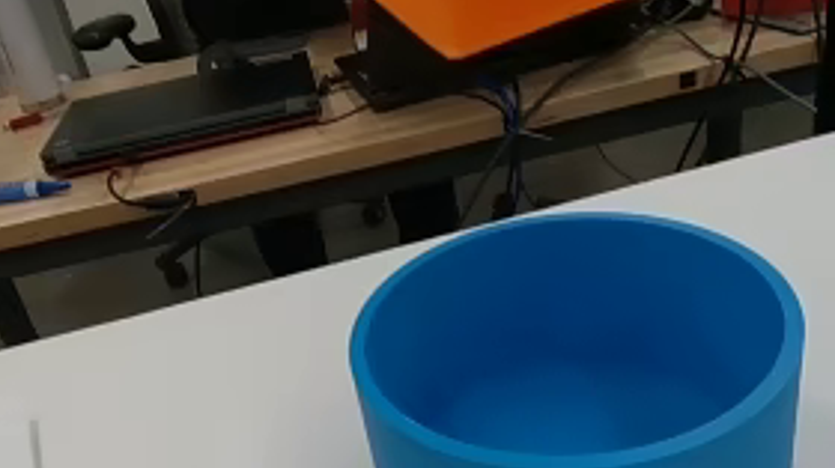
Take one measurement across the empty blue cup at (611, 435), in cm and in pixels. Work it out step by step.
True size ≈ 14.8 cm
Edges: (368, 435), (794, 435)
Size in pixels = 794 - 368 = 426 px
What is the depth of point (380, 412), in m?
0.319
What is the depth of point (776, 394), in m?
0.291
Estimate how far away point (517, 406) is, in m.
0.439
